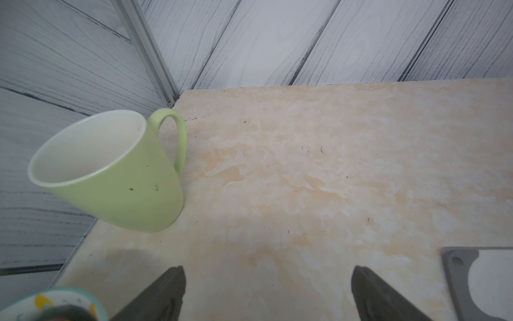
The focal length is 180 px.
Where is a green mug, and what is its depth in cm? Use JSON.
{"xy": [107, 146], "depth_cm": 16.0}
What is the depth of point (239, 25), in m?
0.326
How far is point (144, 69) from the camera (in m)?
0.353
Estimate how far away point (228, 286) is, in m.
0.155
